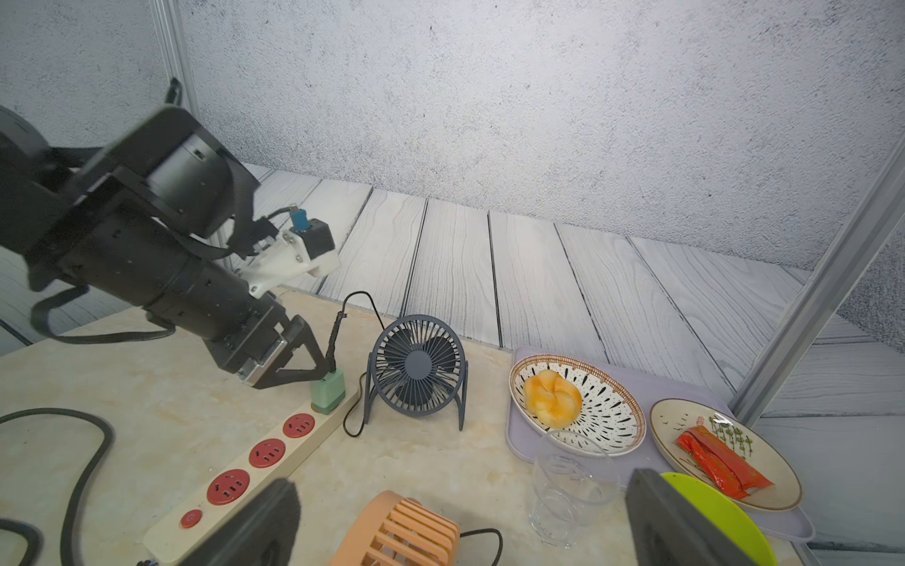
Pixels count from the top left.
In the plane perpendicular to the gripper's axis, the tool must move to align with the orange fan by 0.034 m to the left and 0.129 m down.
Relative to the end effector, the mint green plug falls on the left.
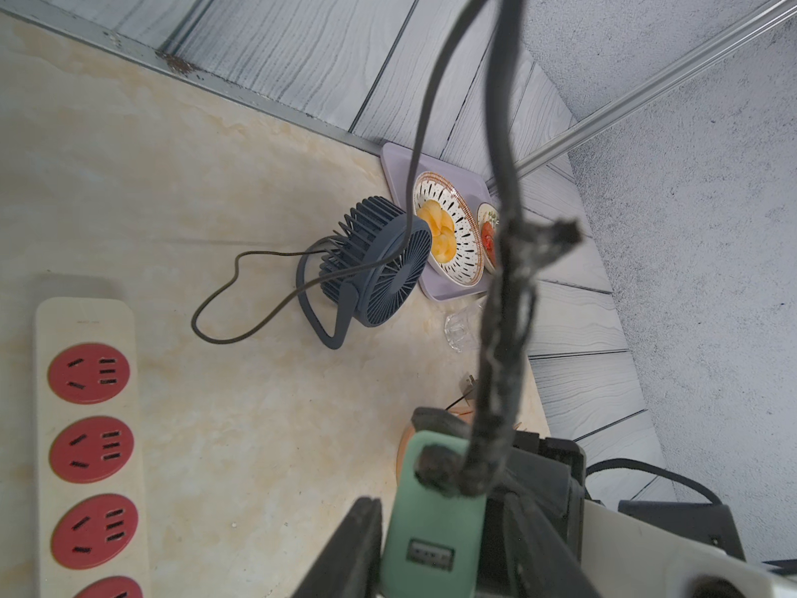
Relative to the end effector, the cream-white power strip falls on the left.
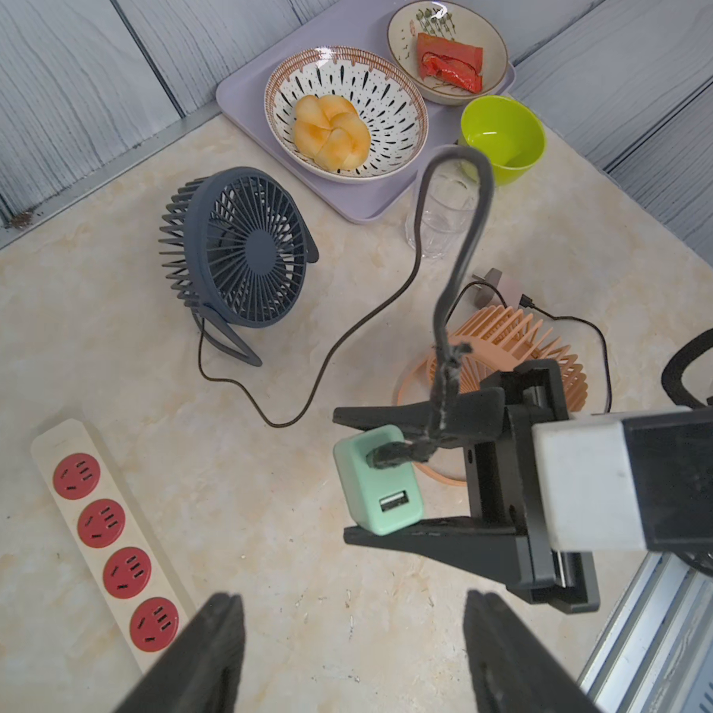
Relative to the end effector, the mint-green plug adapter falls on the right.
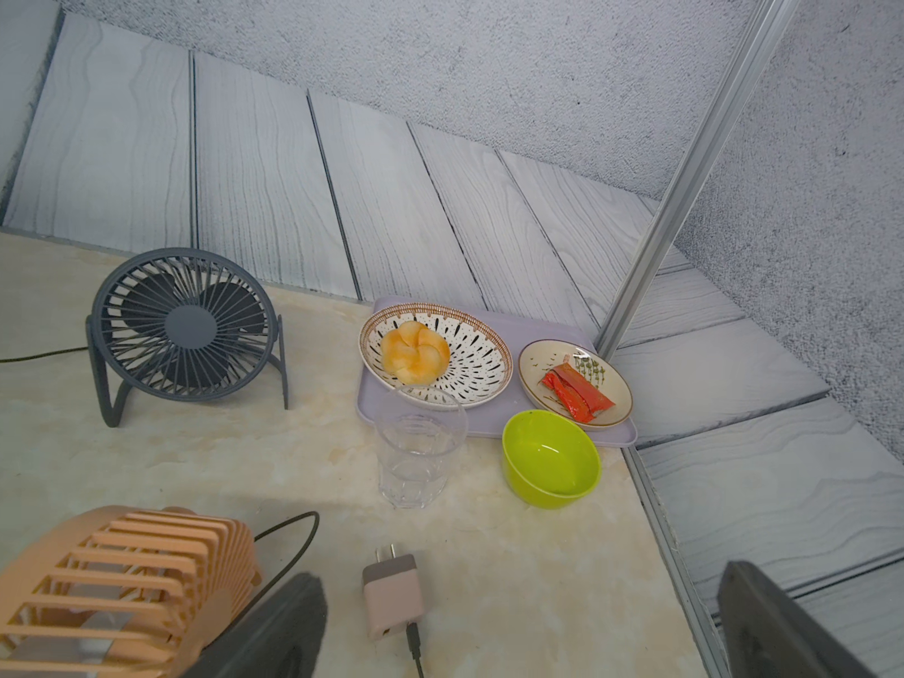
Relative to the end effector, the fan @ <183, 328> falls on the left.
